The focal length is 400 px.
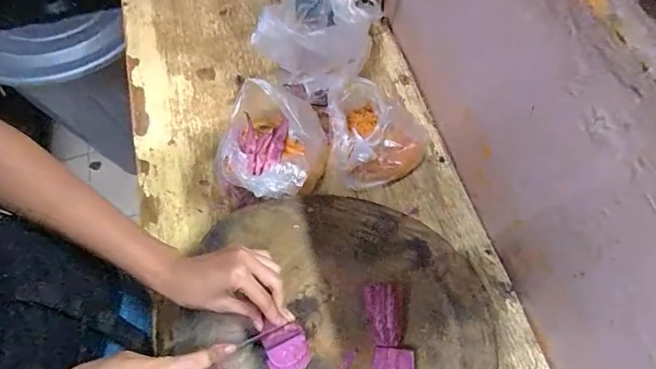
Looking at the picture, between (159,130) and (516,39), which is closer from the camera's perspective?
(516,39)

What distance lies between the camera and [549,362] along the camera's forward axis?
43.8 cm

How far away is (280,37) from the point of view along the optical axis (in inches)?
22.13

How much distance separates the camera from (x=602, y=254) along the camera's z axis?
309 mm

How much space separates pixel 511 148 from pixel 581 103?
0.148 metres

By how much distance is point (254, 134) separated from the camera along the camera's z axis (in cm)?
56.0

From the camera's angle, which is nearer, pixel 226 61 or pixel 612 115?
pixel 612 115

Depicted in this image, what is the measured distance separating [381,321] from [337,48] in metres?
0.393

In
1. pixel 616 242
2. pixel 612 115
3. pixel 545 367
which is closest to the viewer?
pixel 612 115

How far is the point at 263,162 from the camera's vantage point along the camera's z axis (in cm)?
54.3

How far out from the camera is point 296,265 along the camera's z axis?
18.35 inches

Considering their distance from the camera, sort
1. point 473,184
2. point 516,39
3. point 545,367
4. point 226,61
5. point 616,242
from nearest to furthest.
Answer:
1. point 616,242
2. point 516,39
3. point 545,367
4. point 473,184
5. point 226,61

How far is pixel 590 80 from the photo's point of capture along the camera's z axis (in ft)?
0.890

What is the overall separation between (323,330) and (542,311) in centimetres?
25.3

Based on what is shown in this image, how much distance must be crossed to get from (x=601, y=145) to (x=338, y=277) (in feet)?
0.974

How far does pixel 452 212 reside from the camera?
53.7 cm

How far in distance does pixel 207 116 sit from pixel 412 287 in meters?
0.403

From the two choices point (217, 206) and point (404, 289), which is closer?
point (404, 289)

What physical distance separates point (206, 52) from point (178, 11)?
101mm

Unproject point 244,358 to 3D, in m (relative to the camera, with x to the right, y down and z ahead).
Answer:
(-0.087, 0.185, 0.425)

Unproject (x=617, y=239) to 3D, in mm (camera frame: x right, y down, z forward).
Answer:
(226, 43, 287)

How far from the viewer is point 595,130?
28.0cm

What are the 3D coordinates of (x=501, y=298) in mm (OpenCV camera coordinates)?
(219, 144, 477)
